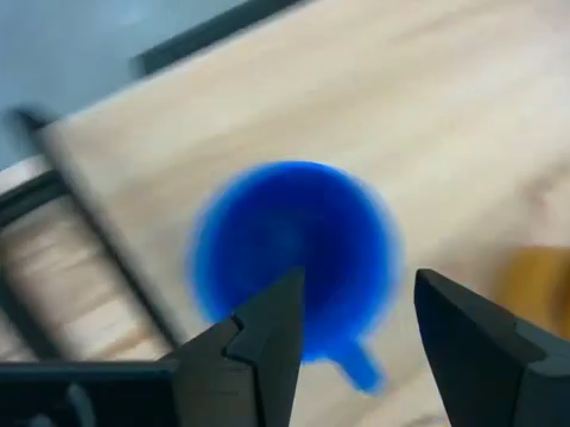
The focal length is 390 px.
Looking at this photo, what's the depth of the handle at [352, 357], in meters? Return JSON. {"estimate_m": 0.18}
